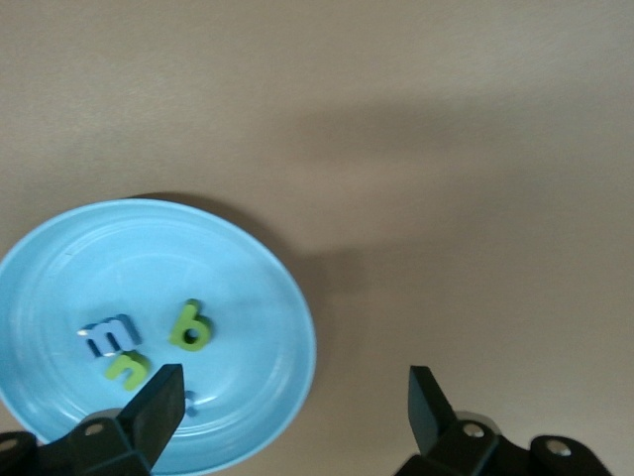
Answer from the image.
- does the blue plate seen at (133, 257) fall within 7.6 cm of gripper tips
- no
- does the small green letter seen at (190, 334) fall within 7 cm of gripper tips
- no
